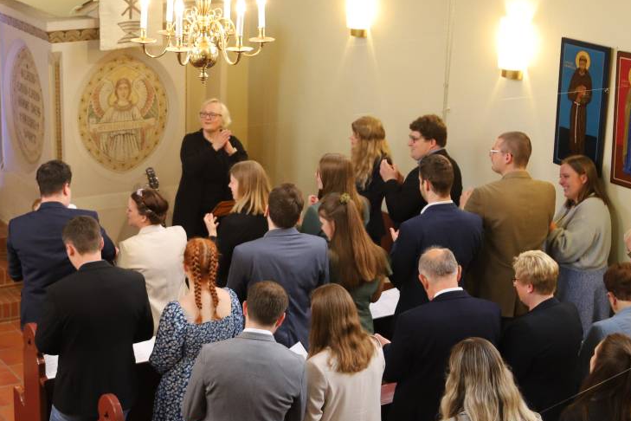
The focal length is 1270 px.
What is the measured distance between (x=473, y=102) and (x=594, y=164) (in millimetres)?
1237

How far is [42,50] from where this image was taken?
961 cm

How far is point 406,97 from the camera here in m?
9.30

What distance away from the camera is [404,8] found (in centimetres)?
927

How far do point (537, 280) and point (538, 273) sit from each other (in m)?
0.03

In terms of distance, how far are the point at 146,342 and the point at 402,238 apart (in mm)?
1538

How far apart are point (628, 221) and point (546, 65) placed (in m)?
1.16

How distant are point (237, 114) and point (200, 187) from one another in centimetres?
254

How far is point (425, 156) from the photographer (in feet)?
24.7

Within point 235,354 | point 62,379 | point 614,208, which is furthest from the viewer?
point 614,208

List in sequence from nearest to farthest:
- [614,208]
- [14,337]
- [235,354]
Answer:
[235,354]
[614,208]
[14,337]

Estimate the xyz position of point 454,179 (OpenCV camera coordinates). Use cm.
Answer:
(87, -19, 816)

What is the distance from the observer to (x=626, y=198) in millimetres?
7641

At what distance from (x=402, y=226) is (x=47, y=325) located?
2.22 metres

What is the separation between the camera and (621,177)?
25.1 ft

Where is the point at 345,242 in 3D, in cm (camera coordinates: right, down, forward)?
(15, 16, 657)

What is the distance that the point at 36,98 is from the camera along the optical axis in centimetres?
981

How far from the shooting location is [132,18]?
9594mm

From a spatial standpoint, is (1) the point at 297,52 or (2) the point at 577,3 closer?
(2) the point at 577,3

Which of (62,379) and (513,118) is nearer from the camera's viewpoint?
(62,379)

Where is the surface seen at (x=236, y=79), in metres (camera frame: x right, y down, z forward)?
(-0.69, -1.15, 11.18)

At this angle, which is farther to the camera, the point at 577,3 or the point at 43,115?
the point at 43,115

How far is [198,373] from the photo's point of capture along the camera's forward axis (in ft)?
16.4
